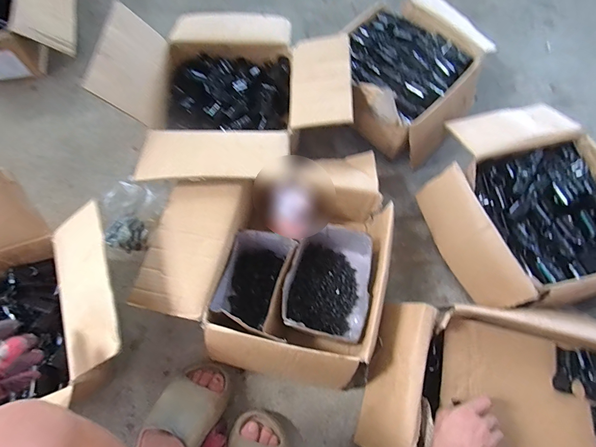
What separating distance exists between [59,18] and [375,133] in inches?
35.78

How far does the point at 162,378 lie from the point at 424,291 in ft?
1.89

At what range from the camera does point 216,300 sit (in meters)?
0.62

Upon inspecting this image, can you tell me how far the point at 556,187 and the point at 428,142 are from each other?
0.29 meters

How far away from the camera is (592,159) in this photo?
2.505ft

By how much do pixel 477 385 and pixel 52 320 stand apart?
2.542ft

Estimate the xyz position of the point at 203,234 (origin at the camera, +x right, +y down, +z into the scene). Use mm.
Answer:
(-177, 21, 639)

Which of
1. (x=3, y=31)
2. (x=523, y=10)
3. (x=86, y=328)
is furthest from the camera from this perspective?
(x=523, y=10)

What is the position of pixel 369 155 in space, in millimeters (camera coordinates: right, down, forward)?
(162, -154, 771)

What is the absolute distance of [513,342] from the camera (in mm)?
632

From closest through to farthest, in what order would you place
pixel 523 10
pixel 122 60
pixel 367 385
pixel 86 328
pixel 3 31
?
pixel 86 328, pixel 367 385, pixel 122 60, pixel 3 31, pixel 523 10

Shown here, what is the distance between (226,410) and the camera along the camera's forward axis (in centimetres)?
64.1

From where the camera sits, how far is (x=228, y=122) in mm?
828

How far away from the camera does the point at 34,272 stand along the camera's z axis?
68.8cm

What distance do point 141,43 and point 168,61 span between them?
0.08 m

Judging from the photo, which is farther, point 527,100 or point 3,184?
point 527,100

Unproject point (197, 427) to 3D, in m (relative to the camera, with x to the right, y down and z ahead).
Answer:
(-0.169, 0.344, 0.575)

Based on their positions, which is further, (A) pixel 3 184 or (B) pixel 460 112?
(B) pixel 460 112

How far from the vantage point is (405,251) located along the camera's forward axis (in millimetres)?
780

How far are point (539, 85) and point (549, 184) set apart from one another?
0.47 metres

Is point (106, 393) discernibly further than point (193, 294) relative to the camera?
Yes

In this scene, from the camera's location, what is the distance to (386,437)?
0.56 metres

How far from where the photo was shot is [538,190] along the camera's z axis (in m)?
0.73
